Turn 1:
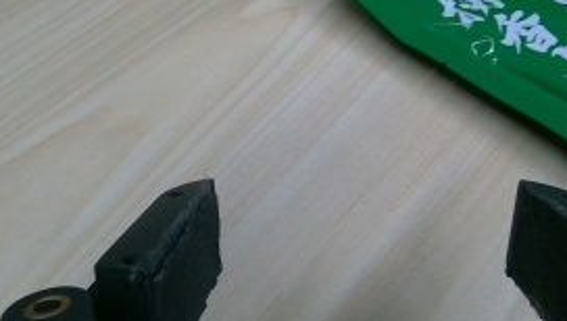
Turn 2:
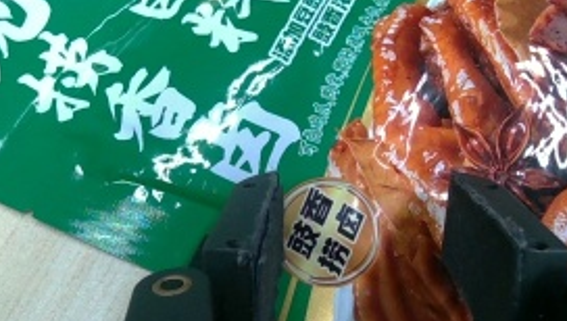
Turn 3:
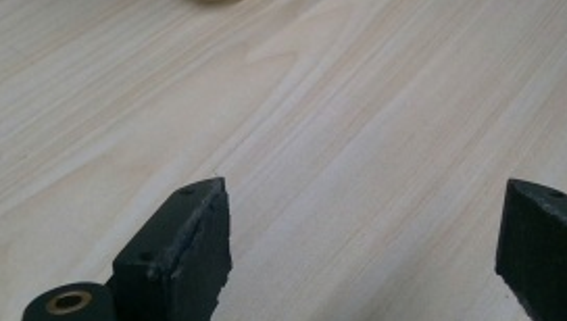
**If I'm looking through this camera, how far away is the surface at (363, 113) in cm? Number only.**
18.6

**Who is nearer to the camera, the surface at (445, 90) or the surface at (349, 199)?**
surface at (349, 199)

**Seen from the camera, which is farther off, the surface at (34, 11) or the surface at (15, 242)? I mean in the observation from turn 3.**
surface at (34, 11)

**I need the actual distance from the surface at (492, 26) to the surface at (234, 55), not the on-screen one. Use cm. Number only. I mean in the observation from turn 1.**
10.1

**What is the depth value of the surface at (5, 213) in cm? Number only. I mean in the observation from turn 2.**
12.2

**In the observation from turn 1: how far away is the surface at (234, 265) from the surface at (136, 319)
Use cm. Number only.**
7.4

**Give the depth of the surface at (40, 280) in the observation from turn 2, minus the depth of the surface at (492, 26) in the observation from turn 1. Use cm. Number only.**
-5.6

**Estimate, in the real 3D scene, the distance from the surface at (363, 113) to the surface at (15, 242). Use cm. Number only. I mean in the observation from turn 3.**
13.6

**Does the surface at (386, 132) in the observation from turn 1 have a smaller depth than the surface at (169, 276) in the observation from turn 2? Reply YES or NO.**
NO

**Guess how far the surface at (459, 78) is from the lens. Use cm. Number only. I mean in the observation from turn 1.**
17.2

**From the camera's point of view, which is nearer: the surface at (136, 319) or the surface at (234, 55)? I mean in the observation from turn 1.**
surface at (136, 319)

